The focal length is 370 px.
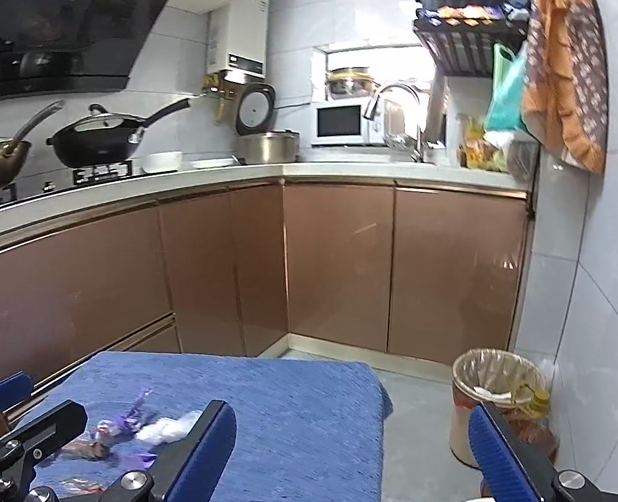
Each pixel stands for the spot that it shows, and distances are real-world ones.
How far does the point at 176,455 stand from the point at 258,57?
206.7cm

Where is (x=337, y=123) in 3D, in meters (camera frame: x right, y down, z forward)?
(0.131, -0.663, 1.816)

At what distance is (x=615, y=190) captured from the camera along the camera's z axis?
53.8 centimetres

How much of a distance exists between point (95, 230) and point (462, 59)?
1431 mm

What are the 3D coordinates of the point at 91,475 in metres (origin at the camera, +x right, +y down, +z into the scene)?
(-0.304, 0.277, 0.354)

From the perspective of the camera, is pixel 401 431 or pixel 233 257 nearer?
pixel 401 431

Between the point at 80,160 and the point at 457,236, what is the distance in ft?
4.061

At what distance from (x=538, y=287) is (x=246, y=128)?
1.573 metres

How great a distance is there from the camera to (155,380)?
1.901 ft

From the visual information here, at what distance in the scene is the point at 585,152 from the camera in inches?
25.00

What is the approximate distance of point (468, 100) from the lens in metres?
1.495

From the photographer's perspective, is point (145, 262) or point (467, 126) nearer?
point (145, 262)

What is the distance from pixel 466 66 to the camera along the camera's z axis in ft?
4.432

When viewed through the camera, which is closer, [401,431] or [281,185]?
[401,431]

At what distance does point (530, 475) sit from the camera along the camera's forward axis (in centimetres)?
6.3

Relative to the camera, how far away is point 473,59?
124.4 centimetres

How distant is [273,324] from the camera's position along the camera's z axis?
146.5 cm
